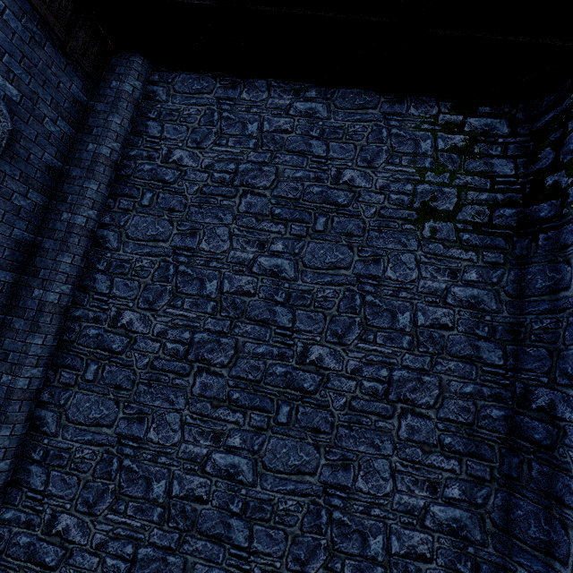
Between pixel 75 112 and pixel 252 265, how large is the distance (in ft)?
15.3

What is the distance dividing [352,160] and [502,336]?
13.6 feet

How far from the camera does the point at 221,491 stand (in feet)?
15.2

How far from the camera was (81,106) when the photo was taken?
227 inches

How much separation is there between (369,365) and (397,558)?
2812 millimetres

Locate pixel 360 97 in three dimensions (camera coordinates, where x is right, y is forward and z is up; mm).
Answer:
(1541, 5977, 3950)

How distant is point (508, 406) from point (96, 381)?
690 cm

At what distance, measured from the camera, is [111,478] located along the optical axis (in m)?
4.76

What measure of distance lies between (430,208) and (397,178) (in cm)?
84

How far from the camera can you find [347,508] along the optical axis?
4.48 m

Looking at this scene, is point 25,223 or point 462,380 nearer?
point 462,380

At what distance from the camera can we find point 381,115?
19.2 ft

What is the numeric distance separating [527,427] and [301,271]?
4208 millimetres

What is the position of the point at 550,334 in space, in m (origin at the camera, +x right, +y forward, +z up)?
(3.97, 4.32, -0.72)

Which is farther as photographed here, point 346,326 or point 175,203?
point 175,203

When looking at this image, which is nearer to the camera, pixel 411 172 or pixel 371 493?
pixel 371 493

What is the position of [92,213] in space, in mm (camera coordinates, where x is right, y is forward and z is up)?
(-3750, 5543, 1412)

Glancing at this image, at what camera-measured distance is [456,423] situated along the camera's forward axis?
15.2 feet

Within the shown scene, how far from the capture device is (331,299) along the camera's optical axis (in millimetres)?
5156

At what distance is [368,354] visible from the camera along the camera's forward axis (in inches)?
194

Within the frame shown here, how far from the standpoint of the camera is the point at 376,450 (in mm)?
4625
